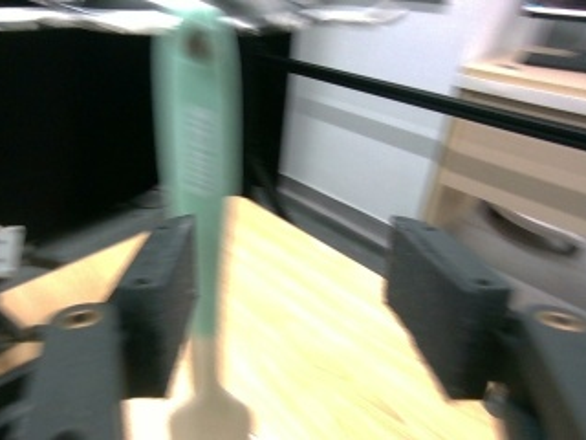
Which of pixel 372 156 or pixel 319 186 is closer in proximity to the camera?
pixel 372 156

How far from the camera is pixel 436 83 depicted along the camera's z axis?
4.600ft

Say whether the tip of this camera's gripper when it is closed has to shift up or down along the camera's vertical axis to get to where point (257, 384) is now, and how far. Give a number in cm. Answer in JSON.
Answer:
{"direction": "down", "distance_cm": 18.1}

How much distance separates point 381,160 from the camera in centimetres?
160.2

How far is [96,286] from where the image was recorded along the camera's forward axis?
557 millimetres

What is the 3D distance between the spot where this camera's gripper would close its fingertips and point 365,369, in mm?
419

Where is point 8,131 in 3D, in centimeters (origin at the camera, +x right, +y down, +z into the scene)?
(-94.7, -29.6, 123.7)

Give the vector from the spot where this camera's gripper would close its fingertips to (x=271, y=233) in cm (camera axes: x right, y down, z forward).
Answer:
(-3.7, 1.8, 58.7)

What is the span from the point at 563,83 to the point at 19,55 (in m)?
1.65

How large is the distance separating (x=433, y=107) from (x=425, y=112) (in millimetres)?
358

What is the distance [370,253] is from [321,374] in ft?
4.02

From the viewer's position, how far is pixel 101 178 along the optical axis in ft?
5.19

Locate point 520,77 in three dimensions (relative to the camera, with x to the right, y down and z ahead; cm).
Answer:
(68.4, -42.9, 125.8)

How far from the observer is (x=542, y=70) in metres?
1.35

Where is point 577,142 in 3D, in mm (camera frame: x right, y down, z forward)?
(636, -175, 948)

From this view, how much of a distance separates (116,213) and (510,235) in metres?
1.77

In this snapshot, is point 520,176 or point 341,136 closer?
point 520,176

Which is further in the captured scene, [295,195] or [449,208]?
[295,195]

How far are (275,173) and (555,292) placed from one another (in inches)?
45.19

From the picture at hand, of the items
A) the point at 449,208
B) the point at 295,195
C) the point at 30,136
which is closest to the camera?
the point at 30,136

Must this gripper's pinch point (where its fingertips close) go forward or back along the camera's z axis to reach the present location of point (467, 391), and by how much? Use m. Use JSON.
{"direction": "back", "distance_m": 0.035}

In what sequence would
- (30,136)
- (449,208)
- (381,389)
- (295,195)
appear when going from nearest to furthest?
(381,389), (30,136), (449,208), (295,195)

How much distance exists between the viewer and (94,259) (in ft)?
2.00

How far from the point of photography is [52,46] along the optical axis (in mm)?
1239

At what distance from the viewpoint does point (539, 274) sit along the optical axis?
164.1 centimetres

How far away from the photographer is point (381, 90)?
1.17m

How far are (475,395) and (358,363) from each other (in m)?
0.44
